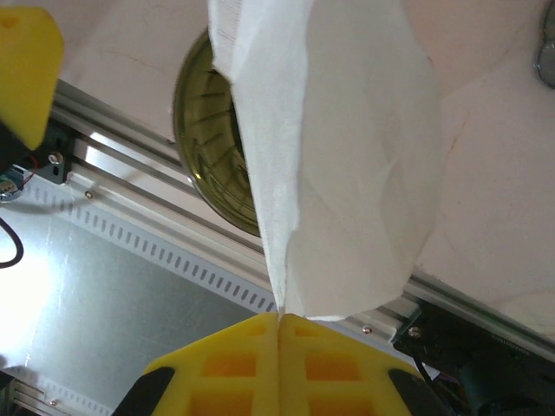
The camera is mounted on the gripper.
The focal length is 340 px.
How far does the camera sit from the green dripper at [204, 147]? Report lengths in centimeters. I'd say 16.4 cm.
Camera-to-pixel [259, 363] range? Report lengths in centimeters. Looks like 6.6 cm.
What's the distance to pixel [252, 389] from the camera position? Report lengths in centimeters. Looks like 5.7 cm.
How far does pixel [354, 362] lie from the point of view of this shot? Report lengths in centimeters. Pixel [354, 362] sits about 6.8 cm away.
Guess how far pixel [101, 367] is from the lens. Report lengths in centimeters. Roughly 52.9 cm from the viewpoint.
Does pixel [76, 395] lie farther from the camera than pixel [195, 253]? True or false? True.
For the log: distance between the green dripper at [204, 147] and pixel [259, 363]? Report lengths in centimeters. About 11.9 cm, straight-line.
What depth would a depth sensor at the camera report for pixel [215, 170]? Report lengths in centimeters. The camera is 17.1 cm from pixel [215, 170].
